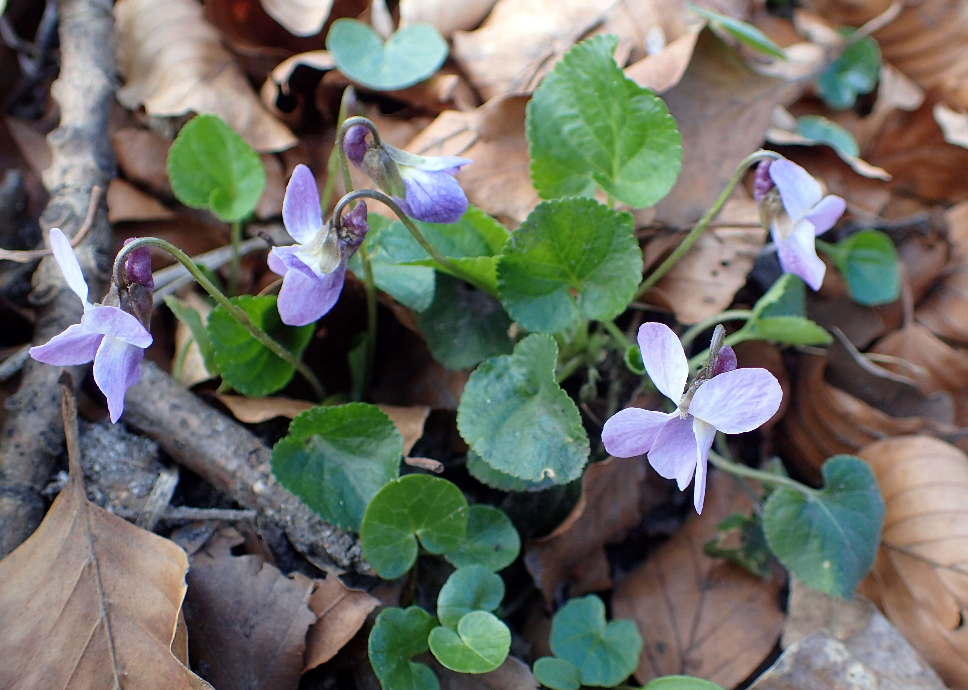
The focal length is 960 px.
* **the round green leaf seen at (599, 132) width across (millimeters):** 20
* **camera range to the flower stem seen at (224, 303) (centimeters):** 11.4
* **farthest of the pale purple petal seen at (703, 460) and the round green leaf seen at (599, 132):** round green leaf
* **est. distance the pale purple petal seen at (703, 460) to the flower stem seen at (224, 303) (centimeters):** 5.8
